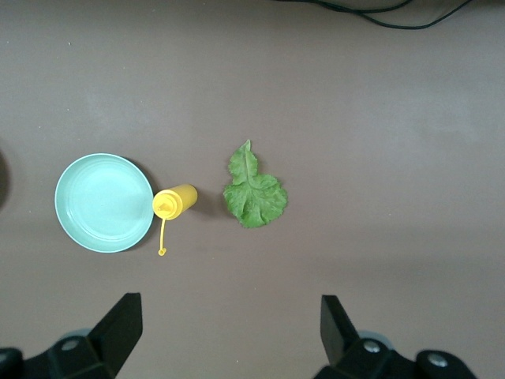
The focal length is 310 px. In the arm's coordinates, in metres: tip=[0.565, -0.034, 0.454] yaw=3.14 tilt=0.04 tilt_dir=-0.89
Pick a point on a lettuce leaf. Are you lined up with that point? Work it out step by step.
Lettuce leaf: at (255, 197)
Going straight down, the gripper lands at: (252, 201)
Gap right in the picture ≈ 0.006 m
Gap up in the picture ≈ 0.010 m
Picture right, in the arm's axes = (cos(yaw), sin(yaw)) = (cos(3.14), sin(3.14)) = (-1.000, 0.002)
Picture up, in the arm's axes = (-sin(yaw), cos(yaw)) = (-0.002, -1.000)
Move = gap right * picture right + gap up * picture up = 0.006 * (-1.000, 0.002) + 0.010 * (-0.002, -1.000) = (-0.006, -0.010) m
New position = tip + move = (0.565, -0.034) + (-0.006, -0.010) = (0.559, -0.044) m
Length of the move = sqrt((-0.006)^2 + (-0.010)^2) = 0.012 m
Lined up (within 0.02 m)? 0.012 < 0.02, so yes
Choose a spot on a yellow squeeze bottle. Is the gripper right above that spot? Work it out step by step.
Yellow squeeze bottle: at (170, 201)
Going straight down, the gripper lands at: (252, 201)
Gap right in the picture ≈ -0.121 m
Gap up in the picture ≈ 0.019 m
Picture right, in the arm's axes = (cos(yaw), sin(yaw)) = (cos(3.14), sin(3.14)) = (-1.000, 0.002)
Picture up, in the arm's axes = (-sin(yaw), cos(yaw)) = (-0.002, -1.000)
Move = gap right * picture right + gap up * picture up = -0.121 * (-1.000, 0.002) + 0.019 * (-0.002, -1.000) = (0.121, -0.019) m
New position = tip + move = (0.565, -0.034) + (0.121, -0.019) = (0.686, -0.053) m
Length of the move = sqrt(0.121^2 + (-0.019)^2) = 0.122 m
Lined up (within 0.02 m)? 0.122 >= 0.02, so no
